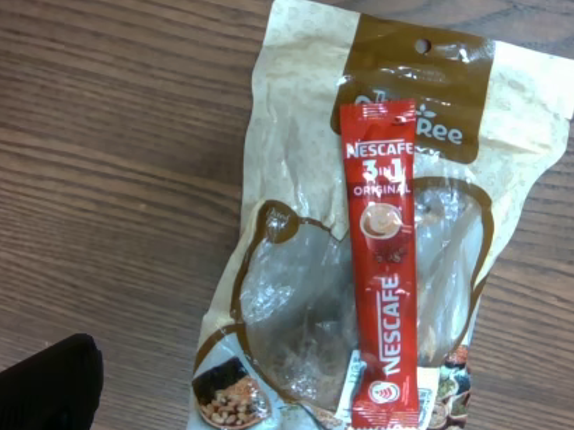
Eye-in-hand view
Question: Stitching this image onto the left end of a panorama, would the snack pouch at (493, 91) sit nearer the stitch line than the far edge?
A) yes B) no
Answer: A) yes

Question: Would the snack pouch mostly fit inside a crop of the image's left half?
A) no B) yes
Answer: A) no

